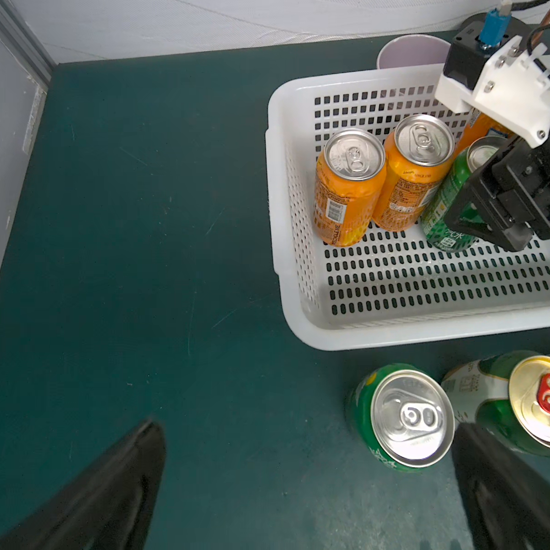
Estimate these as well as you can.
**If you covered the half of the photo that doesn't show the part of the white perforated basket located at column 385, row 291, which half would stay visible, right or left?**
right

**Looking at a transparency of this image from the side where it reads correctly, is the white perforated basket located at column 385, row 291 to the right or left?**
right

